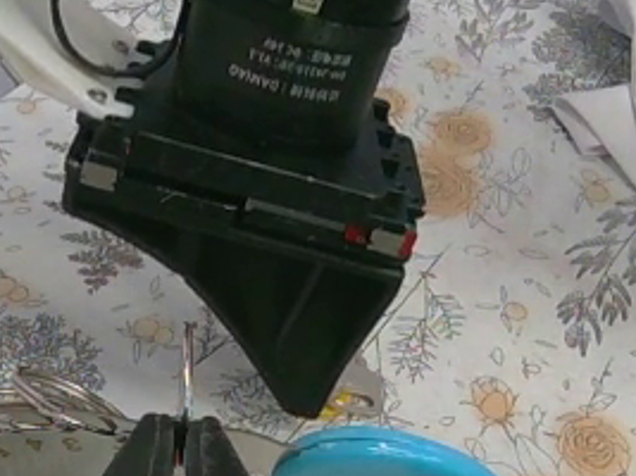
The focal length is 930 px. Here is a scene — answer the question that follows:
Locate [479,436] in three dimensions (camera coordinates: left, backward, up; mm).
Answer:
(-58, -341, -73)

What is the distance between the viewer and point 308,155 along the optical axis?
254 millimetres

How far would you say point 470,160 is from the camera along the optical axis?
17.52 inches

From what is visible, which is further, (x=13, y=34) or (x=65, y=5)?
(x=65, y=5)

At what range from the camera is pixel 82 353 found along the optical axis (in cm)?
33.6

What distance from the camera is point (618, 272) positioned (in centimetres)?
41.0

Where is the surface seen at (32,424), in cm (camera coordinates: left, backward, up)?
(5.2, -16.1, -3.4)

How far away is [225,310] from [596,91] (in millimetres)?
263

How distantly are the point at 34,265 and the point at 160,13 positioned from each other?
0.600ft

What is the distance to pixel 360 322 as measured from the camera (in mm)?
289

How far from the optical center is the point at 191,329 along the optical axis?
350 millimetres

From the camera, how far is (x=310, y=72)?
0.787 feet

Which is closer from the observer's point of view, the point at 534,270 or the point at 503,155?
the point at 534,270

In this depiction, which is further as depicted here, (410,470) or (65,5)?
(65,5)

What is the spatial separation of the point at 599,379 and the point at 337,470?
0.778 feet

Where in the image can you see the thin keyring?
[186,370]

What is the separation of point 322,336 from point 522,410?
0.10 metres

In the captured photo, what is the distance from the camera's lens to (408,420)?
0.34 meters
